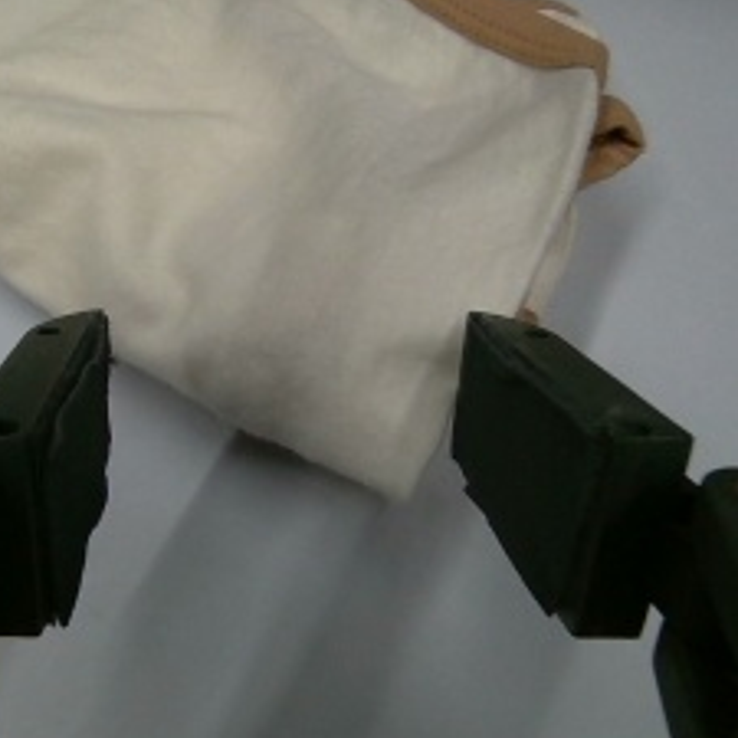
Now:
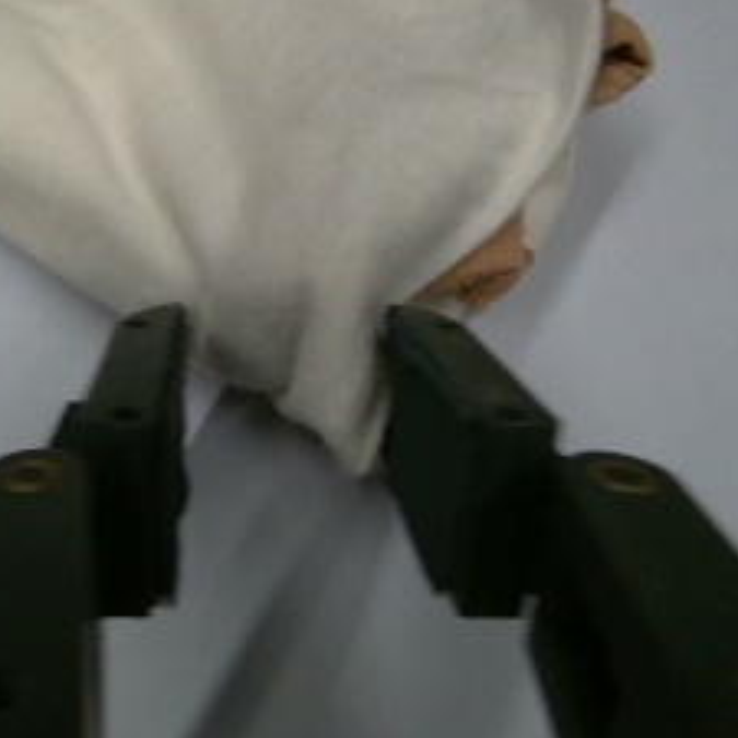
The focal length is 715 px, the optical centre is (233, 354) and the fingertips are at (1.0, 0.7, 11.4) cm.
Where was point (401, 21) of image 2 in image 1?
[421, 112]
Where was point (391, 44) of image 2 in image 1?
[406, 132]
